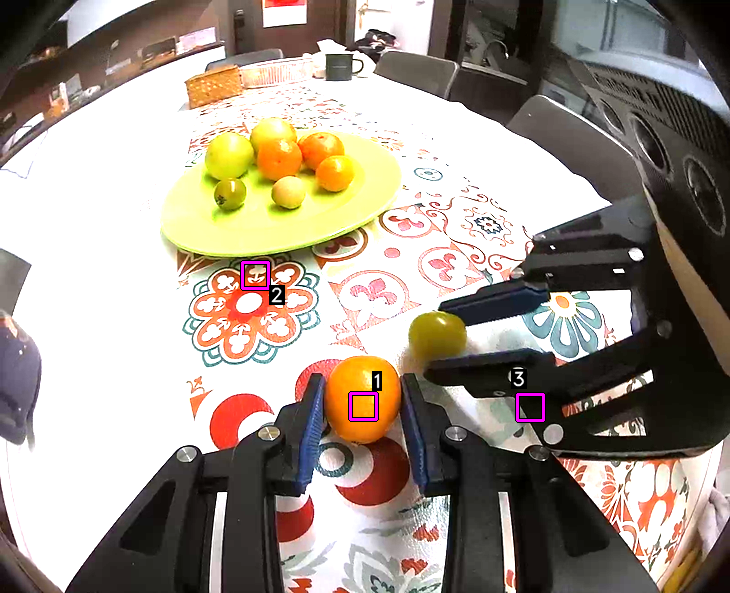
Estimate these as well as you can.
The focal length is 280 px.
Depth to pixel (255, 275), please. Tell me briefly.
Approximately 17.0 cm.
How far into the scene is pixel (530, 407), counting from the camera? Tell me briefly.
It's about 8.0 cm away.
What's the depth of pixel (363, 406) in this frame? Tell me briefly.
I'd estimate 9.7 cm.
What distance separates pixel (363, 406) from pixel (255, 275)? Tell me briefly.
Somewhere around 11.5 cm.
